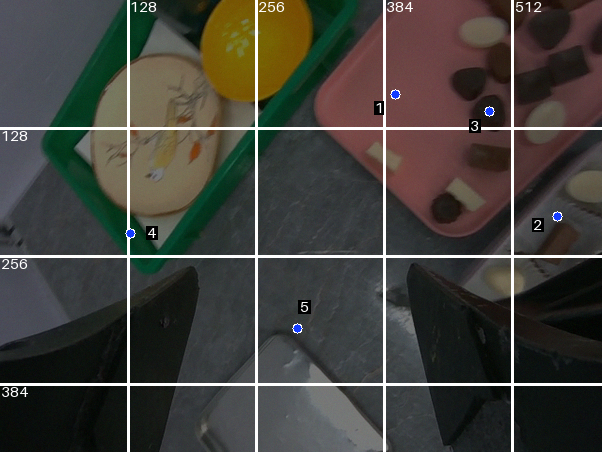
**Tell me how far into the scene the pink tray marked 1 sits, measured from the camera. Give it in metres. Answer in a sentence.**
The camera sees the pink tray marked 1 at a depth of 0.382m.

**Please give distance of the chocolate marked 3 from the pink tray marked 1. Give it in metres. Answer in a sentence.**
The 3D distance between the chocolate marked 3 and the pink tray marked 1 comes to 0.093m.

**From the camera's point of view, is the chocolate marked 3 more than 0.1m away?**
yes

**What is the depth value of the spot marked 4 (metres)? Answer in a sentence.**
The z-distance from the camera to the spot marked 4 is 0.451m.

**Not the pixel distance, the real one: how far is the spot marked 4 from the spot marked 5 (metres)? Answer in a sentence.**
The vector from the spot marked 4 to the spot marked 5 has a length of 0.235m.

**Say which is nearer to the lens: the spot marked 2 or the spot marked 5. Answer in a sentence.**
In the depth comparison of the spot marked 2 and the spot marked 5, the closer one is the spot marked 2.

